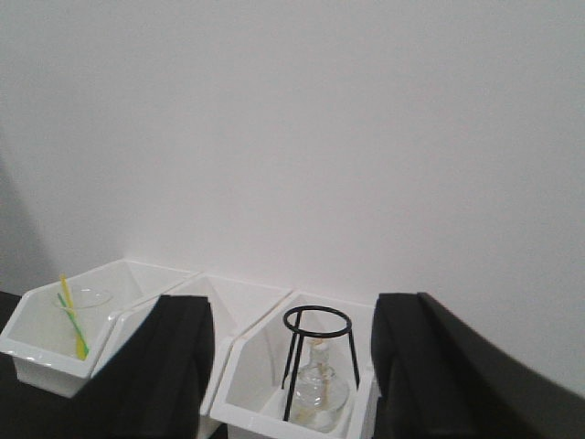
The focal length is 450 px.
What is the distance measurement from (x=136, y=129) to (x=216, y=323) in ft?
1.11

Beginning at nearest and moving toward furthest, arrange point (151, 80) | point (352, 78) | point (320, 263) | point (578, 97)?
point (578, 97)
point (352, 78)
point (320, 263)
point (151, 80)

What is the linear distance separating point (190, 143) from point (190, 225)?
0.431ft

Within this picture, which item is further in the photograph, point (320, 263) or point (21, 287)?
point (21, 287)

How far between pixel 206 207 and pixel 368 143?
0.899ft

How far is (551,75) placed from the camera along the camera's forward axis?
20.65 inches

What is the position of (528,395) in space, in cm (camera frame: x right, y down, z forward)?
(3.6, 2.9, 7.0)

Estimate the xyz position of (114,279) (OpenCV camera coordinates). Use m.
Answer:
(-0.289, 0.122, 0.743)

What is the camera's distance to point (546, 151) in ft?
1.76

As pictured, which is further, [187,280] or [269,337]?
[187,280]

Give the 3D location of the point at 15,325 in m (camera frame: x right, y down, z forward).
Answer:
(-0.360, 0.156, 0.594)

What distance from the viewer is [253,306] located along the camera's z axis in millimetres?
689

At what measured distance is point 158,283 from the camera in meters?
0.74

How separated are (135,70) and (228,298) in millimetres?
390

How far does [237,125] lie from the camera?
2.207 feet

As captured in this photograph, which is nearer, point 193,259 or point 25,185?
point 193,259

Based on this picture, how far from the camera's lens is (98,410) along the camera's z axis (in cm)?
7.0

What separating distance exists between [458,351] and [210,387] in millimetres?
447

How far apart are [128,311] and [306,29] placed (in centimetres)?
43.5

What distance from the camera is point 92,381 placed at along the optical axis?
8.1cm

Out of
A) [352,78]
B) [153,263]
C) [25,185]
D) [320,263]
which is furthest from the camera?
[25,185]

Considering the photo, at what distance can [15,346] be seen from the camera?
0.58m

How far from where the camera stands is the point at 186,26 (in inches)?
26.78
